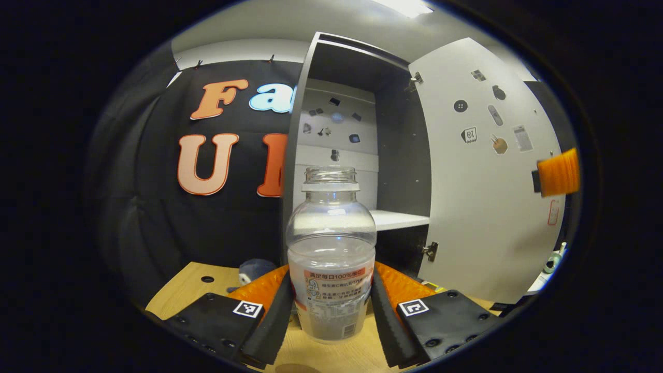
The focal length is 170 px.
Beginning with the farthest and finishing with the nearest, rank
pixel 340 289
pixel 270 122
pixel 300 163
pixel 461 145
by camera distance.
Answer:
pixel 270 122 > pixel 300 163 > pixel 461 145 > pixel 340 289

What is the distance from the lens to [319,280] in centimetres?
8.5

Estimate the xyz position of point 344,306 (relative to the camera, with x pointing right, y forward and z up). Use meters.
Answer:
(0.010, 0.086, -0.091)

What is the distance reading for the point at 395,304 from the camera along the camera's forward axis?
67 mm

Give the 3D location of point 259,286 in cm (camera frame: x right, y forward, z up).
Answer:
(-4.9, 8.9, -7.7)

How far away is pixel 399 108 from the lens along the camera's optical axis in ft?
1.656

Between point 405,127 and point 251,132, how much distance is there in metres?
0.631

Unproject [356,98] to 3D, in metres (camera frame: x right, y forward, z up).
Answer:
(0.117, 0.631, 0.460)

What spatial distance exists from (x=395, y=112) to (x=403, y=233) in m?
0.490

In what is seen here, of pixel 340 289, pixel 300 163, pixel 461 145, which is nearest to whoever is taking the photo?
pixel 340 289

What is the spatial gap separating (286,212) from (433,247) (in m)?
0.361

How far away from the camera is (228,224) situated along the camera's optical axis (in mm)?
598

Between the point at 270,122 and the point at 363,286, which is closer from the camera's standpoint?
the point at 363,286

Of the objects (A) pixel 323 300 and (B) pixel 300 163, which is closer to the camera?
(A) pixel 323 300

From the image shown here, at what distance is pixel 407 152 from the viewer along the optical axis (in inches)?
18.75

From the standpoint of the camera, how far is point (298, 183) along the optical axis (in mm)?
536

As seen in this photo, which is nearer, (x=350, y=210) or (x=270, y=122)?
(x=350, y=210)

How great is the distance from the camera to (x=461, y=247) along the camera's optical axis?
0.260 metres

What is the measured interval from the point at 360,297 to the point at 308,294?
3.6 centimetres

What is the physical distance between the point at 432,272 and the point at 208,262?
894 mm

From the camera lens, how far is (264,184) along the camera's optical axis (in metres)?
0.650

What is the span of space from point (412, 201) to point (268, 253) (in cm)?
62.0

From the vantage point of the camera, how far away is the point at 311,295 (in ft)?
0.287
